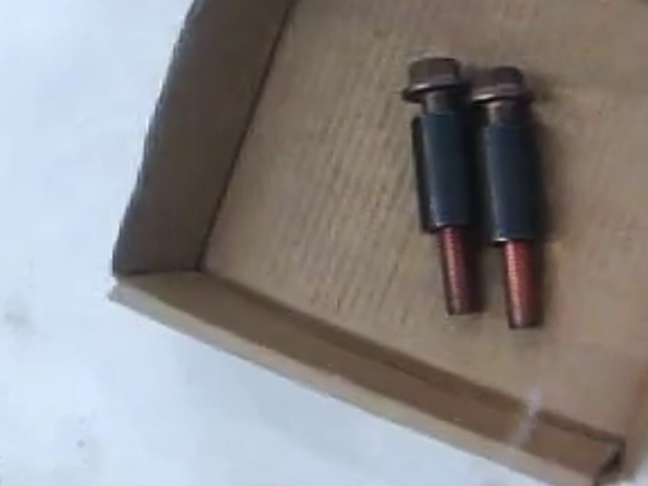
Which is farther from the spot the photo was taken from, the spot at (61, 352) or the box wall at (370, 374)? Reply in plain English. That would be the spot at (61, 352).
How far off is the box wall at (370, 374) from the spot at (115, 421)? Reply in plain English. About 9.6 centimeters apart.
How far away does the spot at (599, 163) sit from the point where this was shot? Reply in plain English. 29.6 centimeters, roughly.
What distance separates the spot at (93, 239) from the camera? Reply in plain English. 36.2 centimeters.
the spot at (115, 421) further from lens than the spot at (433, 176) yes
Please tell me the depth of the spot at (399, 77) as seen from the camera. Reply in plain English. Close to 32.2 centimeters.
